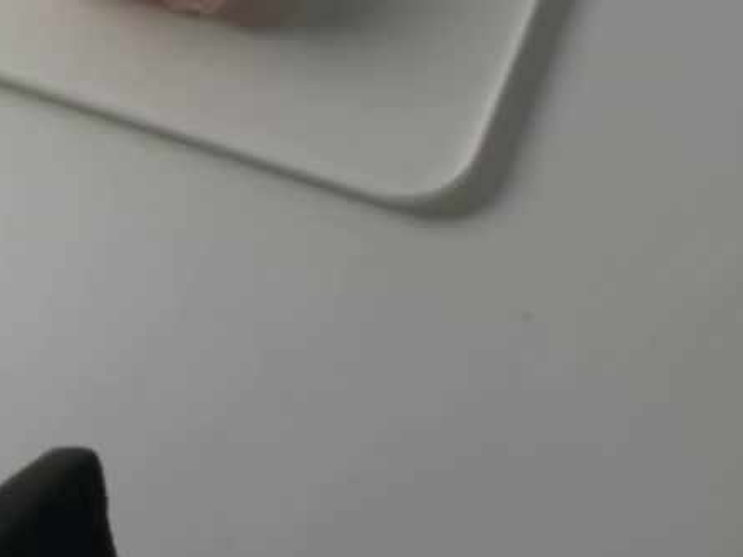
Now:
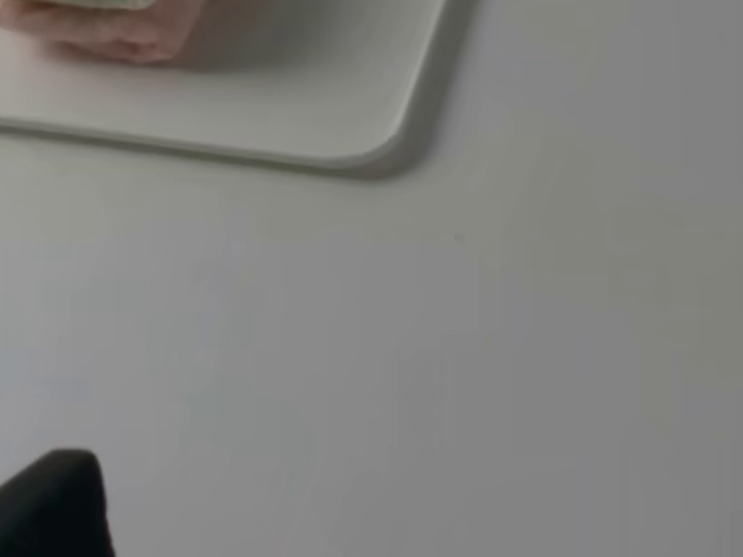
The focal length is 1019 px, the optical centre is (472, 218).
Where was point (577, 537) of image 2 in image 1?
out of view
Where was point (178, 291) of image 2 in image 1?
[200, 355]
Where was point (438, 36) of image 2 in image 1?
[535, 11]
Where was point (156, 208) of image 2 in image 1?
[183, 234]
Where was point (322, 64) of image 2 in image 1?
[392, 36]
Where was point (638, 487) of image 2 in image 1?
out of view
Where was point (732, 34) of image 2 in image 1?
out of view
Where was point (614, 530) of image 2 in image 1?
out of view
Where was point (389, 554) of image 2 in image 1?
out of view
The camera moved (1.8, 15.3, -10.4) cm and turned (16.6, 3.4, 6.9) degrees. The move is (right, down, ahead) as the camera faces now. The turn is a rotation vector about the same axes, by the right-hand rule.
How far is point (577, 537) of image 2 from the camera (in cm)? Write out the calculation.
Match in image 1: out of view, so can't triangulate
Depth by eye ≈ 40.4 cm
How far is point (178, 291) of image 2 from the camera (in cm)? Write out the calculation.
Match in image 1: (200, 355)
Lens distortion: small
With the camera's turn undone = (200, 355) rotated by (-16.6, -3.4, -6.9) degrees = (145, 723)
Shift in y = 723 - 291 = 432 px
Pixels from centre = 723 - 218 = 505 px
Depth = (focal length × move down - pixels from centre × move ahead) / shift = (1019 × 15.3 - 505 × (-10.4)) / 432 = (15590.7 - (-5252)) / 432 = 20842.7 / 432 = 48.2 cm
